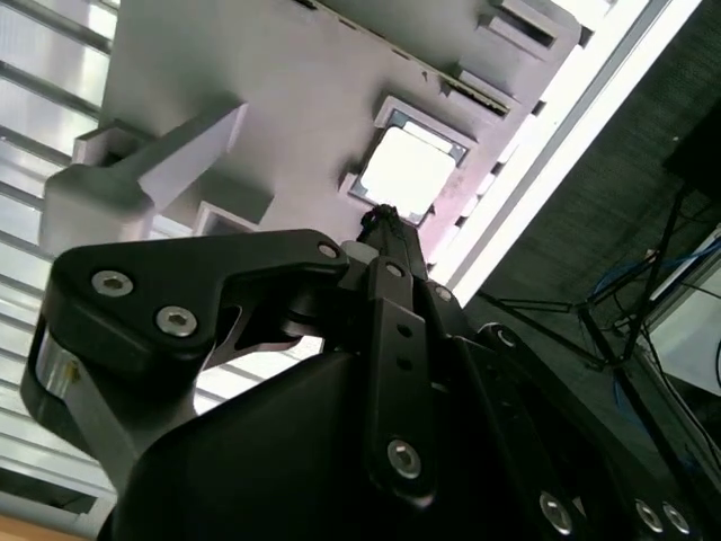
Query: Say the depth of the point at (278, 78). In cm, please. Reply in plain English.
Result: Depth: 24.3 cm.
Query: From the point at (245, 52), how far is the point at (278, 78)? In cm, please. Reply in plain English.
Result: Looks like 2.1 cm.
Query: Please report the distance between the lens and the point at (478, 142). In cm, please. Reply in plain English.
Result: Close to 25.3 cm.
Query: How far apart are the point at (105, 95) and the point at (562, 329) in real space, point to point? In cm, please. Reply in plain English.
Result: About 132.0 cm.
Query: Does the point at (105, 95) sit beyond the 10 cm mark from the camera?
Result: Yes.
